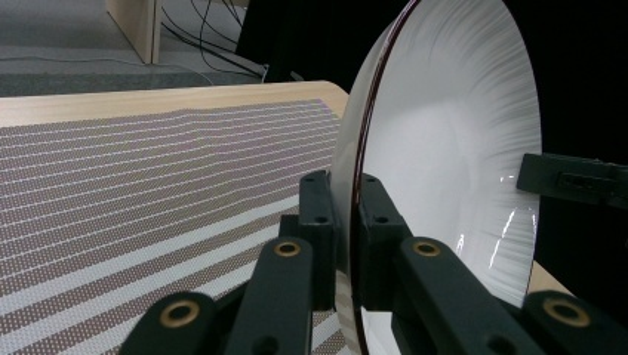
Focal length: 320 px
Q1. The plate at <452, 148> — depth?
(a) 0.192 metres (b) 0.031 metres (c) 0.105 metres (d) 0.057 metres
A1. (a)

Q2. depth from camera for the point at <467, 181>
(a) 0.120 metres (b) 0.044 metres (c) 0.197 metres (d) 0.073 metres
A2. (c)

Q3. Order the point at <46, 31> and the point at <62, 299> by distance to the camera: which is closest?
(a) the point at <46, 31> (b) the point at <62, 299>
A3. (b)

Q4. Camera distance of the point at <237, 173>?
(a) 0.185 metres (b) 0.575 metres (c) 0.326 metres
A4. (c)

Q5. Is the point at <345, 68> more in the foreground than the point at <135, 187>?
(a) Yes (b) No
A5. (b)

